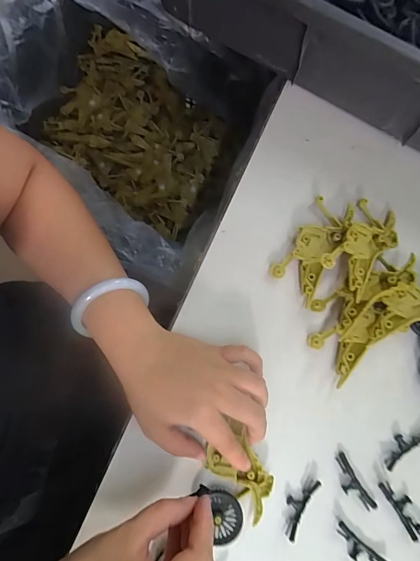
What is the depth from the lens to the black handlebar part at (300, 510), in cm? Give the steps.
Edge pixels: (318, 480), (288, 540)
Physical size across the line of sight ≈ 5.4 cm
Size in the image = √((318 − 288)² + (540 − 480)²) = 67 px
Focal length ≈ 360 px
Depth = focal length × physical size / size in the image = 360 × 5.4 / 67 = 29.0 cm
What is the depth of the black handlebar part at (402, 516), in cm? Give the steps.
Edge pixels: (381, 482), (418, 541)
Physical size across the line of sight ≈ 5.7 cm
Size in the image = √((418 − 381)² + (541 − 482)²) = 70 px
Depth = focal length × physical size / size in the image = 360 × 5.7 / 70 = 29.3 cm
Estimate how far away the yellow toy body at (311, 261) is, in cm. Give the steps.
Edge pixels: (322, 198), (270, 276)
Physical size across the line of sight ≈ 8.7 cm
Size in the image = √((322 − 270)² + (276 − 198)²) = 94 px
Depth = focal length × physical size / size in the image = 360 × 8.7 / 94 = 33.3 cm
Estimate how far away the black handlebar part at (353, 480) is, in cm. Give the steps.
Edge pixels: (338, 451), (374, 509)
Physical size across the line of sight ≈ 5.6 cm
Size in the image = √((374 − 338)² + (509 − 451)²) = 68 px
Depth = focal length × physical size / size in the image = 360 × 5.6 / 68 = 29.6 cm
